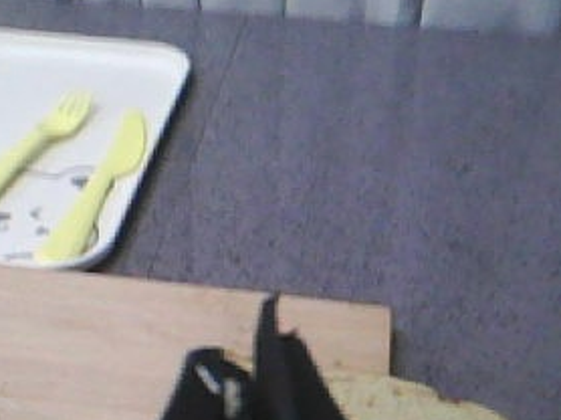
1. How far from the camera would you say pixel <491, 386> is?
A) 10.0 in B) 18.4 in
B)
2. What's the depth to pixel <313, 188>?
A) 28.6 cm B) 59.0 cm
B)
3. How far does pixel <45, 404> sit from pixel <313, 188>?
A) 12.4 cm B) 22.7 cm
B)
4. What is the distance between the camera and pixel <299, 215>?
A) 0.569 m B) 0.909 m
A)
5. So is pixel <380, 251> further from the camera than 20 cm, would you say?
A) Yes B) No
A)
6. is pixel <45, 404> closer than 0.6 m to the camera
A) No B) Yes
B)
